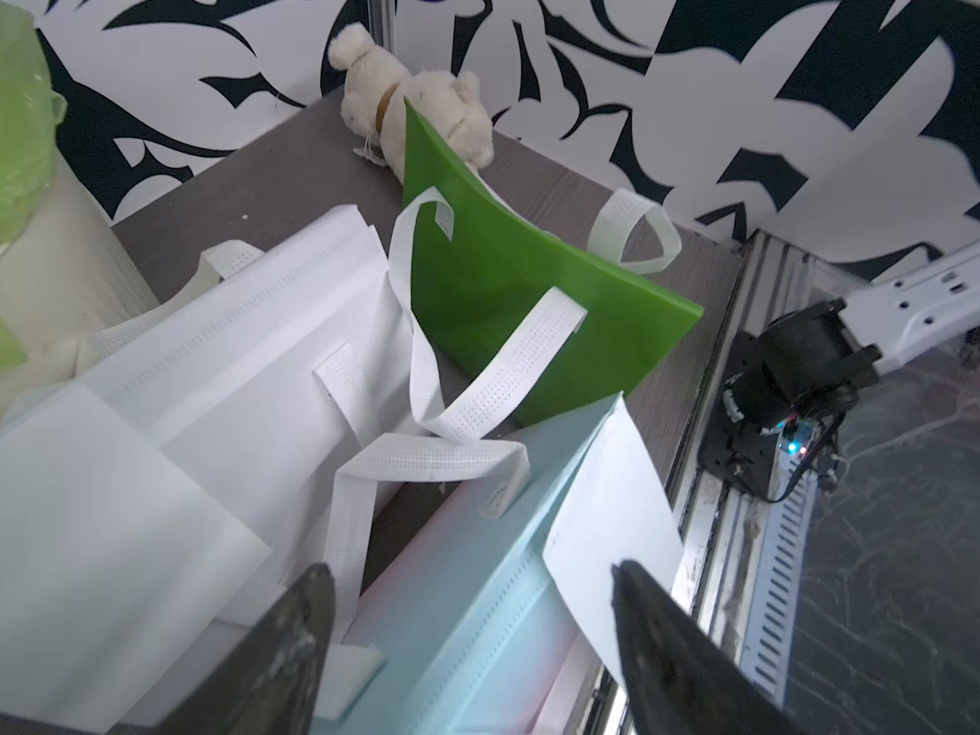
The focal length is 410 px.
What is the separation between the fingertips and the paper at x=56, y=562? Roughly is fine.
The gap is 16 centimeters.
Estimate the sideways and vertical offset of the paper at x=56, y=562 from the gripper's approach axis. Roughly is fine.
Move 15 centimeters left and 4 centimeters down.
